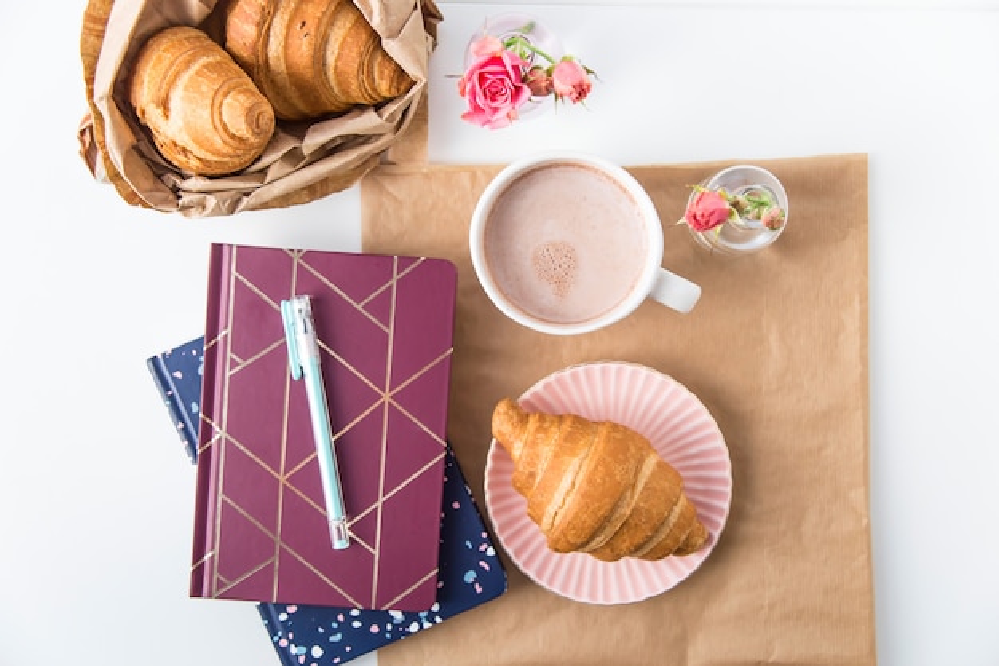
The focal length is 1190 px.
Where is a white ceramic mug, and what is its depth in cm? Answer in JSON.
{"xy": [572, 245], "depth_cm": 69.6}
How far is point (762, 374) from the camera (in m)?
0.742
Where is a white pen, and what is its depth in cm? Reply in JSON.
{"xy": [316, 411], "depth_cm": 69.9}
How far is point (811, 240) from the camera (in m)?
0.740
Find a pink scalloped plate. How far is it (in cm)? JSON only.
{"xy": [667, 438], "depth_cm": 72.4}
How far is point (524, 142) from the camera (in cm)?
73.8
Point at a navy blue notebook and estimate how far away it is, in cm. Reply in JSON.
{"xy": [181, 388], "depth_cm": 72.4}
